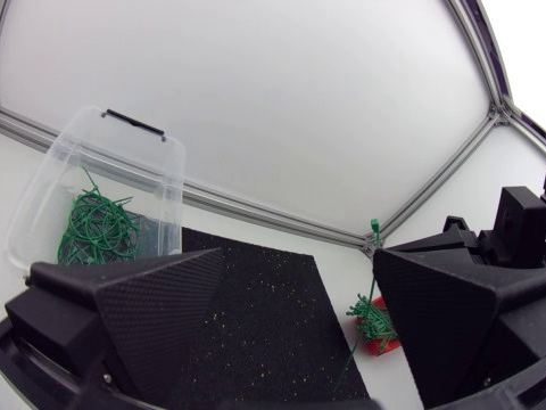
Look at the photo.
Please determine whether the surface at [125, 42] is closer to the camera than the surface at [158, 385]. Nope
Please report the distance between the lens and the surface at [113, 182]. Approx. 405 millimeters
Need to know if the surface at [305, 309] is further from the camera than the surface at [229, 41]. Yep
